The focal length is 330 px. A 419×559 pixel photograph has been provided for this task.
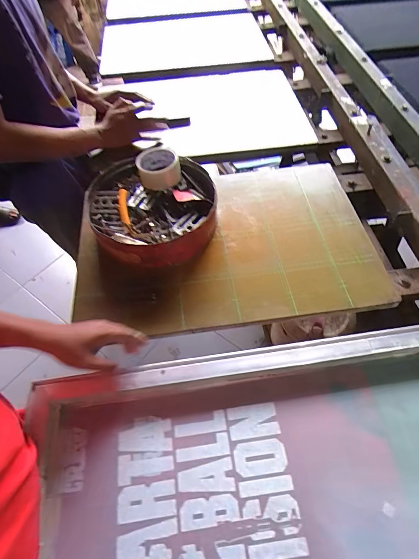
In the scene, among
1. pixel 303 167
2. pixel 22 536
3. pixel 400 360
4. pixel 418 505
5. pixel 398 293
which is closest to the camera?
pixel 22 536

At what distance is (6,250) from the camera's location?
71.46 inches

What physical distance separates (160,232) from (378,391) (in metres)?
0.463

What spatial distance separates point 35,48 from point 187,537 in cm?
92.9

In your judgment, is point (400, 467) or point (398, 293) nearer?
point (400, 467)

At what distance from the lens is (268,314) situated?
59.3 centimetres

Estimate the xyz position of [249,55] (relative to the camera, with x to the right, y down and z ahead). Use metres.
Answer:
(0.166, -0.937, 1.386)

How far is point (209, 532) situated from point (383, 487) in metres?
0.237

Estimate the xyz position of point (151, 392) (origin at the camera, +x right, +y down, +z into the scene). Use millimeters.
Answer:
(-91, 177, 519)

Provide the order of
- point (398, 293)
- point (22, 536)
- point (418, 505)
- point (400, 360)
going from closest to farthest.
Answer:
1. point (22, 536)
2. point (418, 505)
3. point (400, 360)
4. point (398, 293)

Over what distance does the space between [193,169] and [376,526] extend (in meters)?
0.675

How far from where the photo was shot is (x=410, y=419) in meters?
0.470

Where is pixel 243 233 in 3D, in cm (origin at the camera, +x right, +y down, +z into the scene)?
(7.1, -9.7, 69.7)

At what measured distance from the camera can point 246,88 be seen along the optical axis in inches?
46.03

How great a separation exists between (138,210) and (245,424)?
1.481 ft

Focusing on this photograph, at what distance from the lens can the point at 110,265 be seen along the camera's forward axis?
0.644m

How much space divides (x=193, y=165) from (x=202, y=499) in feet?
2.014

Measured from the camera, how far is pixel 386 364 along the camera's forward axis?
1.735ft

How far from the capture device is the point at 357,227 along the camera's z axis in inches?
27.17

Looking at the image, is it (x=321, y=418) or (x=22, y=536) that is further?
(x=321, y=418)

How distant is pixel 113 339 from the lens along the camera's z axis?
1.692ft

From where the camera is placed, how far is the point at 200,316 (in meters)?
0.588
